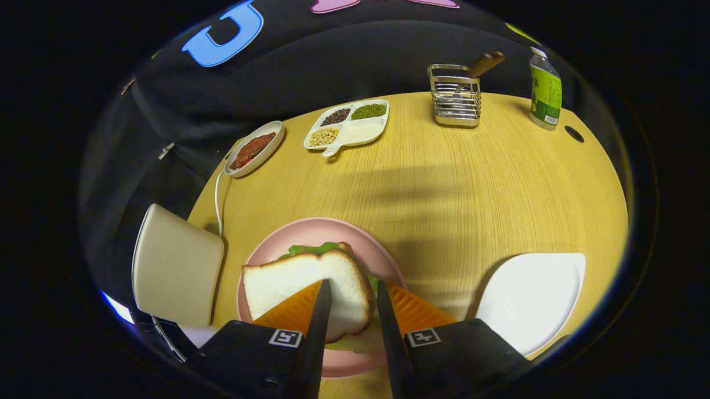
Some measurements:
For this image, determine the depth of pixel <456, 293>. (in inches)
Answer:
I'd say 5.2 in.
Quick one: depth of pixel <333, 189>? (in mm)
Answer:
264 mm.
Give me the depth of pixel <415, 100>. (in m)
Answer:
Around 0.344 m.
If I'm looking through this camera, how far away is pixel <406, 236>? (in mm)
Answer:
Its depth is about 184 mm.
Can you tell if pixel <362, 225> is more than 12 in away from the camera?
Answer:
no
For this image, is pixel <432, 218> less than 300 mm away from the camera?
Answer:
yes
